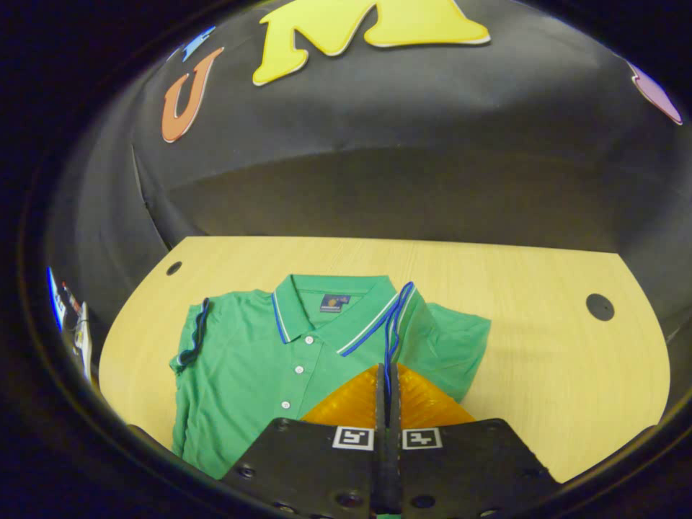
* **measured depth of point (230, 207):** 44.3 cm
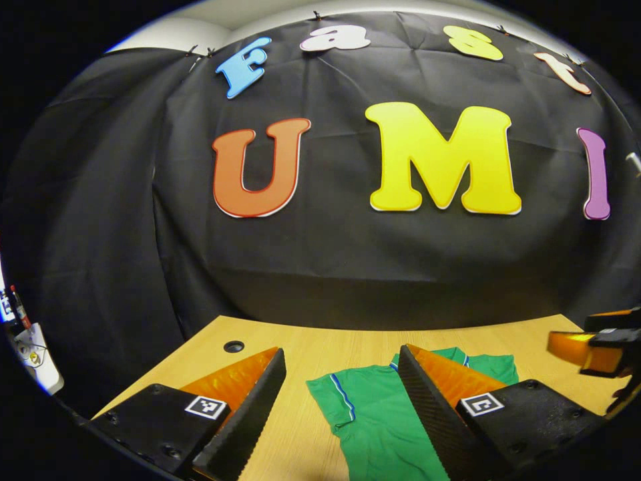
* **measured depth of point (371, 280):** 42.4 cm
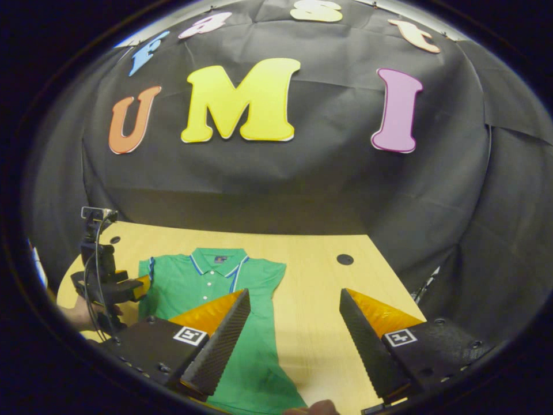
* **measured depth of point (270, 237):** 61.9 cm
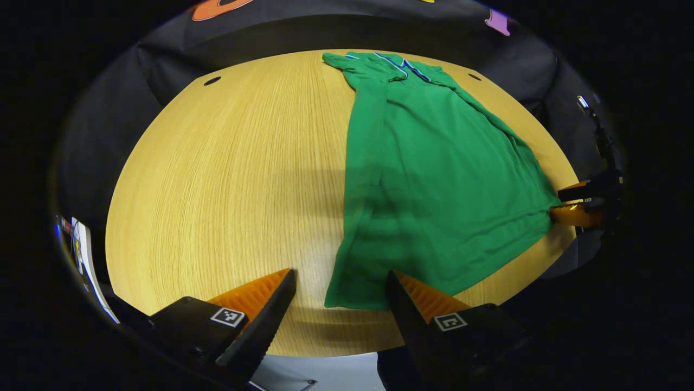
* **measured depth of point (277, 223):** 15.3 cm
